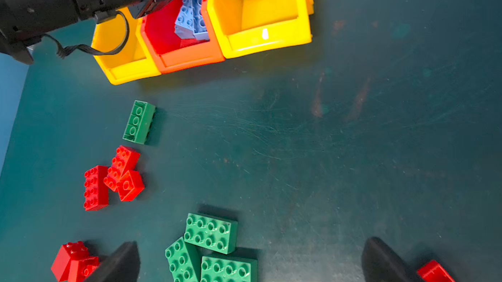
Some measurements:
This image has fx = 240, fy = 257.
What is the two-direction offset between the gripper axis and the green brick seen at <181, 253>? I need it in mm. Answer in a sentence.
To line the gripper up with the green brick seen at <181, 253> in its own frame, it should move 71 millimeters left and 190 millimeters down.
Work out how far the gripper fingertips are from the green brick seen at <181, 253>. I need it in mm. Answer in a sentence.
Measured from the fingertips, the green brick seen at <181, 253> is 246 millimeters away.
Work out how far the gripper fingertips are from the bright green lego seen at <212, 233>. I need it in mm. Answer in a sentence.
Measured from the fingertips, the bright green lego seen at <212, 233> is 214 millimeters away.
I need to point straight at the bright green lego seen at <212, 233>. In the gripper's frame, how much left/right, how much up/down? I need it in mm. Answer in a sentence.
Aligning the claw with the bright green lego seen at <212, 233> in the gripper frame takes 31 millimeters left and 159 millimeters down.
